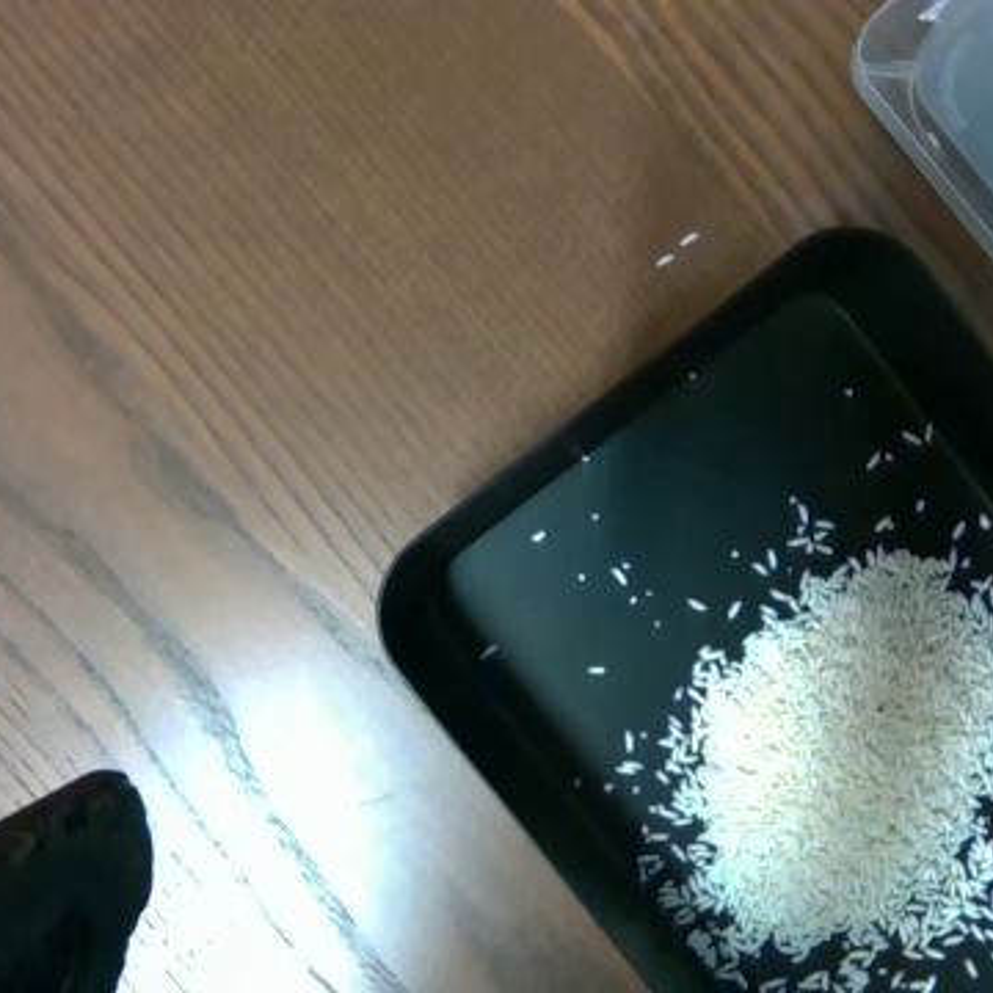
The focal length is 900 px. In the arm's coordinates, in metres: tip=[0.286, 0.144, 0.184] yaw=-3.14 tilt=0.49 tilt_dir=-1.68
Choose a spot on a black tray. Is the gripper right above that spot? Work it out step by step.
Black tray: at (831, 362)
Where the gripper would land: (527, 625)
Gap right in the image ≈ 0.096 m
Gap up in the image ≈ 0.085 m
Image right, in the arm's axes = (cos(yaw), sin(yaw)) = (cos(-3.14), sin(-3.14)) = (-1.000, -0.002)
Image up, in the arm's axes = (-sin(yaw), cos(yaw)) = (0.002, -1.000)
Move = gap right × image right + gap up × image up = 0.096 × (-1.000, -0.002) + 0.085 × (0.002, -1.000) = (-0.096, -0.085) m
Target = tip + move = (0.286, 0.144) + (-0.096, -0.085) = (0.190, 0.059) m
Distance to move = √((-0.096)² + (-0.085)²) = 0.128 m
Lined up (within 0.02 m)? 0.128 ≥ 0.02, so no
